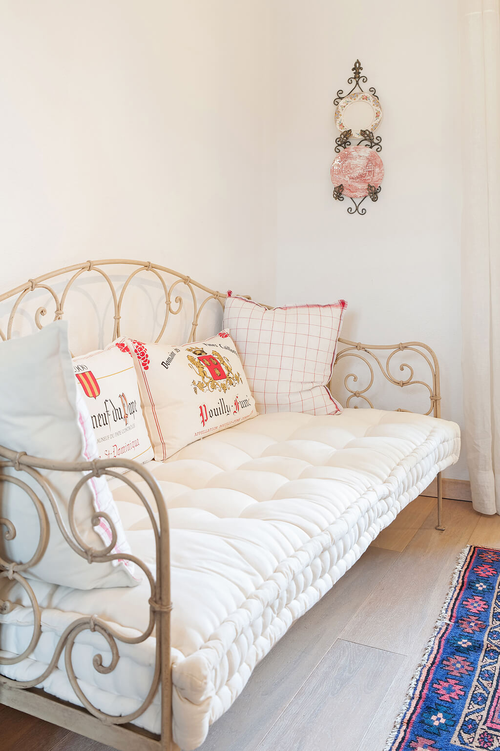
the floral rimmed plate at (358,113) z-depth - 3767 millimeters
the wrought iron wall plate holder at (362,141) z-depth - 3784 millimeters
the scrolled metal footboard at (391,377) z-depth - 3794 millimeters
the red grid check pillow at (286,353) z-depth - 3442 millimeters
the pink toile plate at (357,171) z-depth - 3769 millimeters
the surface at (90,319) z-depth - 3023 millimeters
